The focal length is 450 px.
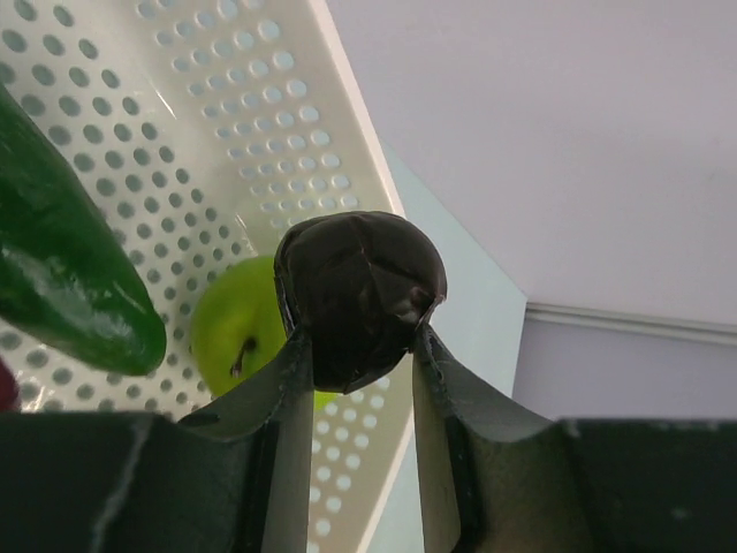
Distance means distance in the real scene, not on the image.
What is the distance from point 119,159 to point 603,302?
76.0 cm

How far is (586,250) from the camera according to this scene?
21.03 inches

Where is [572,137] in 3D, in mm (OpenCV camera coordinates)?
(144, -99, 319)

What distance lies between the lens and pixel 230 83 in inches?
7.57

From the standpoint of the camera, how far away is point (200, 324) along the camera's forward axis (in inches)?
7.90

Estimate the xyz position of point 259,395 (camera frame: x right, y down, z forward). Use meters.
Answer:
(-0.022, 0.023, 0.087)

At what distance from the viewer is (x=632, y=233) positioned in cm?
45.6

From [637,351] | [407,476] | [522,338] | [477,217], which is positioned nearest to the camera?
[407,476]

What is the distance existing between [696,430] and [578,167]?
365mm

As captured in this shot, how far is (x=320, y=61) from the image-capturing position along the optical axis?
6.84 inches

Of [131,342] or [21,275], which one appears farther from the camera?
[131,342]

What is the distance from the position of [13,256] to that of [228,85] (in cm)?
11.0

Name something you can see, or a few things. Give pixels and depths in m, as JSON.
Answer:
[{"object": "grapes", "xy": [359, 294], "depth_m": 0.126}, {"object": "dark green cucumber", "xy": [63, 259], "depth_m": 0.135}, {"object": "green ball", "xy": [233, 326], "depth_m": 0.195}, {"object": "basket wall", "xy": [266, 104], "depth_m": 0.195}]

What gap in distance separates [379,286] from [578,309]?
798 mm

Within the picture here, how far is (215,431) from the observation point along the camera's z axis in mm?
67

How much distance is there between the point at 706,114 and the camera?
266 mm

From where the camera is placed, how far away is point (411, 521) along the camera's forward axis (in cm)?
46.7

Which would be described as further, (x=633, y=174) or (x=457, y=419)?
(x=633, y=174)
